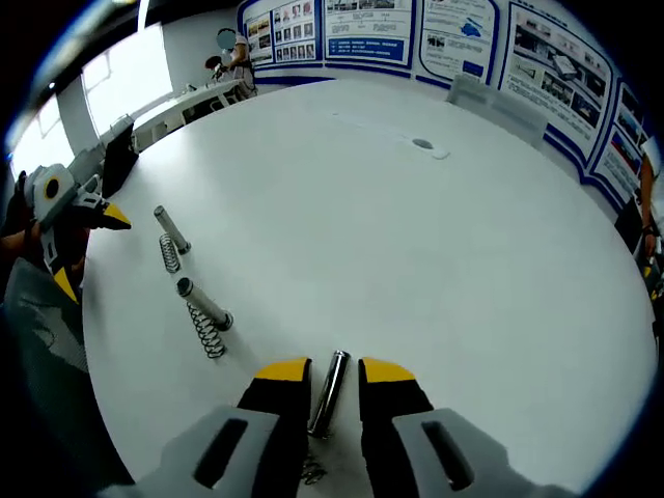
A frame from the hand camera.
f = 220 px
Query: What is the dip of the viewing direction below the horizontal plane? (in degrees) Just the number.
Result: 52
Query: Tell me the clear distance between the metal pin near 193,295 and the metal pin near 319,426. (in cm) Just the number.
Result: 7.9
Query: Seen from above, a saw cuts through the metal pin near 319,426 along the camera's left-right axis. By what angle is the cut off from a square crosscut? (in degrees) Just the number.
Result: 17
